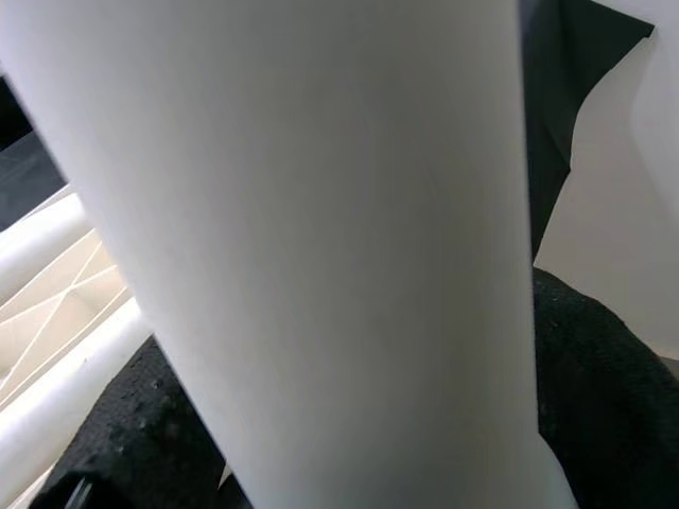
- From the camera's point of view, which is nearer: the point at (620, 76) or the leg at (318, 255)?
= leg at (318, 255)
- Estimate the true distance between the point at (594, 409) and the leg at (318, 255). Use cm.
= 4.6
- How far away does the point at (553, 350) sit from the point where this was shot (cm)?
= 6.8
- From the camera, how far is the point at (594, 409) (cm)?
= 6.2
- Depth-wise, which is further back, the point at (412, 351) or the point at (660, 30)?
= point at (660, 30)
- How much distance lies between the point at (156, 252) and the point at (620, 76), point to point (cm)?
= 50.2
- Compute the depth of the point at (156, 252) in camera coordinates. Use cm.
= 5.5
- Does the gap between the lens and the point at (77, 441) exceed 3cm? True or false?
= True
